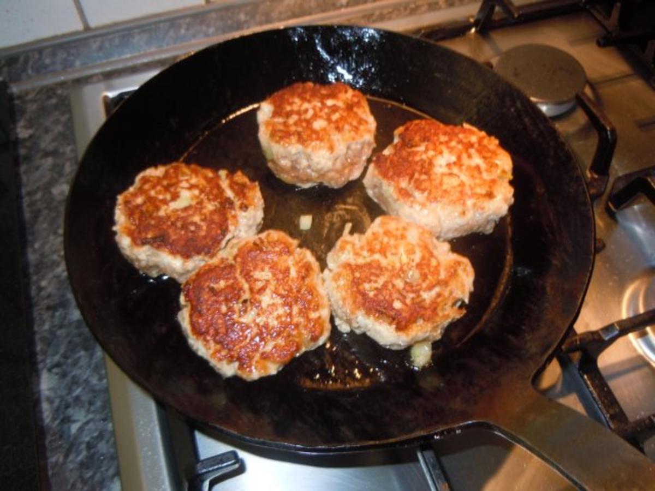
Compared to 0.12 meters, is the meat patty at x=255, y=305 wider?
no
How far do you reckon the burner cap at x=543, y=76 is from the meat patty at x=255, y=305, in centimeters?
That's roughly 26.0 centimeters.
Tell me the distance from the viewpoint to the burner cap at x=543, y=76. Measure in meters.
Somewhere near 0.525 meters.
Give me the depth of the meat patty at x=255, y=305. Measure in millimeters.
Approximately 430 millimeters.
